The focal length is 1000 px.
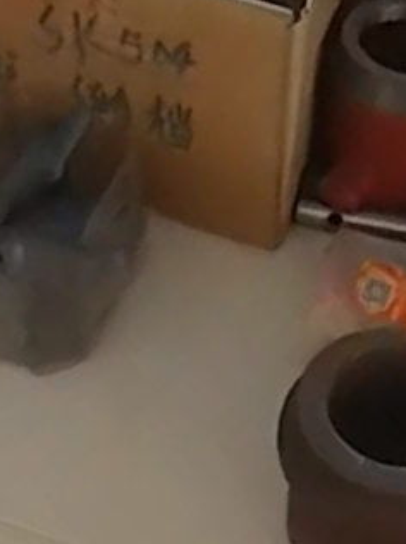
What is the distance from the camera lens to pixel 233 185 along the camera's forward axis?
0.436 metres

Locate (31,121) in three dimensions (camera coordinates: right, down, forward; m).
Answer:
(-0.071, -0.062, 0.420)

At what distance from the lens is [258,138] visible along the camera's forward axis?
0.409 metres

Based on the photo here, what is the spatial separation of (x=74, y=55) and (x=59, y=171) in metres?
0.048

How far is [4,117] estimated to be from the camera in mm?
430

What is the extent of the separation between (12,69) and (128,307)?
0.372 ft

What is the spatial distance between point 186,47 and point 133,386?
138 mm

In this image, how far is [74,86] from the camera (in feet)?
1.424

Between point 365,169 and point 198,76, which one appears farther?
point 365,169

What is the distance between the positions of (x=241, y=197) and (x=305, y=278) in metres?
0.045

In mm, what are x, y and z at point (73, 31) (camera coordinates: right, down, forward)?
(-52, -96, 411)

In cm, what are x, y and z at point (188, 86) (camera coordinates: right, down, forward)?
(-0.6, -7.3, 40.3)

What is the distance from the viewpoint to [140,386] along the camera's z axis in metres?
0.413

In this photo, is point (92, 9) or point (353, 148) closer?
point (92, 9)

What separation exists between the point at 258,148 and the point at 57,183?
84 millimetres

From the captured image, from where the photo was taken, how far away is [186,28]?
15.05 inches

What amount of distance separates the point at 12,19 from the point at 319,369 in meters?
0.204

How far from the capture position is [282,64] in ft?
1.241

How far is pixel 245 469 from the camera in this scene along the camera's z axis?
14.78 inches

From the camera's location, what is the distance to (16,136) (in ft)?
1.374
